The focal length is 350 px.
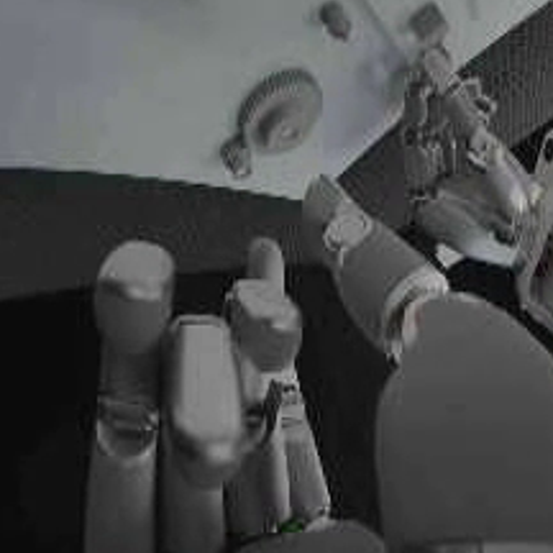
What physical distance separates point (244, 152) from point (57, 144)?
11.9cm

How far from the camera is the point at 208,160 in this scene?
24.5 centimetres

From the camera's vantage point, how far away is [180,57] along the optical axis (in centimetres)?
16.6

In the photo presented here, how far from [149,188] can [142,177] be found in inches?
0.55

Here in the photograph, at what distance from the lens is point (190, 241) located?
13.15 inches

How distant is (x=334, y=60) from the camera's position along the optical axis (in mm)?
215

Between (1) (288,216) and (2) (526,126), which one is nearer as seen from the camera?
(1) (288,216)

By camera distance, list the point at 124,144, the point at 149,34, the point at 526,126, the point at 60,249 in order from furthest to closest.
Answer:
the point at 526,126, the point at 60,249, the point at 124,144, the point at 149,34

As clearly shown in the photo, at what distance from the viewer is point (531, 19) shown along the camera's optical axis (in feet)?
0.787

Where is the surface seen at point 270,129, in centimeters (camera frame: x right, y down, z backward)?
(-0.5, -7.6, -21.9)

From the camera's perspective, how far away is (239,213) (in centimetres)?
33.9

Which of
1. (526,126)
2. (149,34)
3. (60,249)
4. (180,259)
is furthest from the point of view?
(526,126)

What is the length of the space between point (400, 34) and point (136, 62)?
0.166 m

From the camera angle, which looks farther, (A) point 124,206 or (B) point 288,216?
(B) point 288,216

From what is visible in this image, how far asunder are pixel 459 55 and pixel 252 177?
0.668 feet

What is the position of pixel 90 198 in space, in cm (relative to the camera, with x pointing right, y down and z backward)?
(-12.5, -4.4, -21.7)

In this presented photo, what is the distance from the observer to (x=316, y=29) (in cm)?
18.7

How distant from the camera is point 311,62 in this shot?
20.9 cm

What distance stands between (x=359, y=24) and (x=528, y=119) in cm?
46.9

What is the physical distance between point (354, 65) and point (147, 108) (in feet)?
0.459

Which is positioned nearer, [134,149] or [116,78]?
[116,78]

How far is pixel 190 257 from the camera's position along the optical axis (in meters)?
0.360

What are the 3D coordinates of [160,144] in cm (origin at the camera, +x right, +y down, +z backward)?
(-7.4, -6.7, -21.0)
